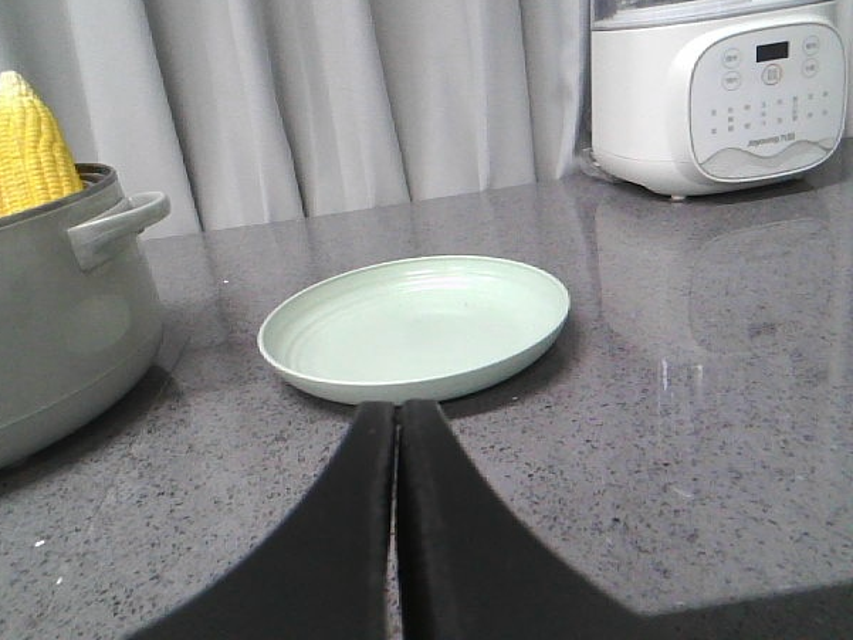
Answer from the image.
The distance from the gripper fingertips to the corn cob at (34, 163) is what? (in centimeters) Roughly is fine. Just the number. 41
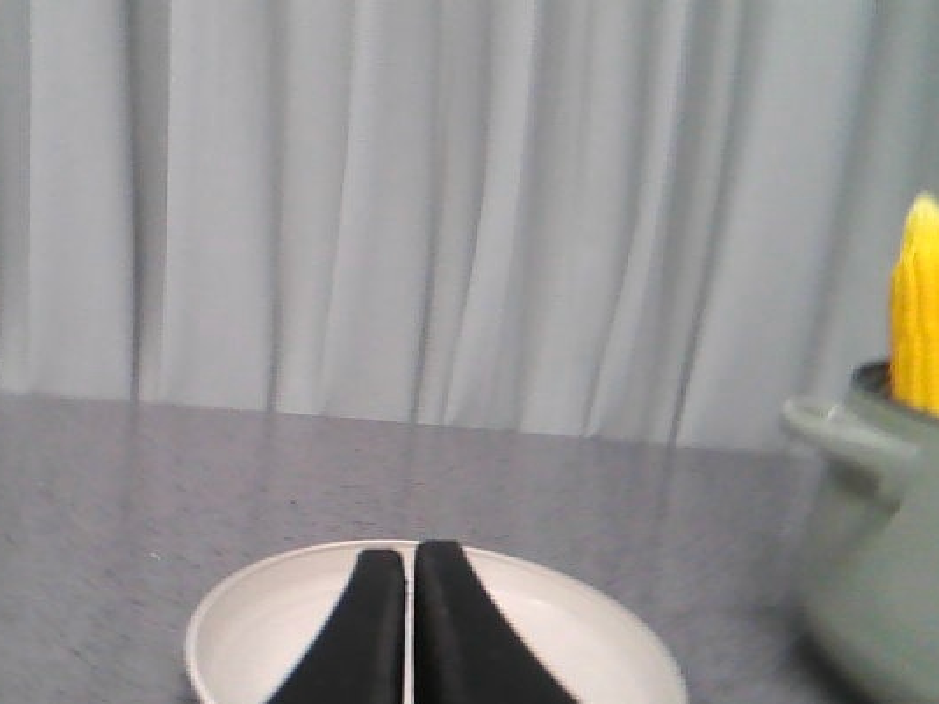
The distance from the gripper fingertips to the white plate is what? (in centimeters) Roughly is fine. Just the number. 27
